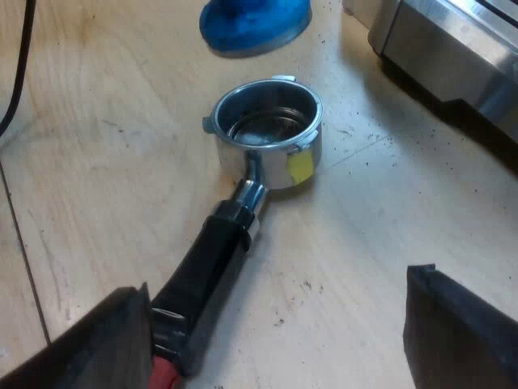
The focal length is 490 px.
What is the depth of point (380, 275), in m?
0.245
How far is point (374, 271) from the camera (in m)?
0.246
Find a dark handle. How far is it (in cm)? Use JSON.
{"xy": [188, 304], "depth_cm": 20.8}
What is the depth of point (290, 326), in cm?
23.2
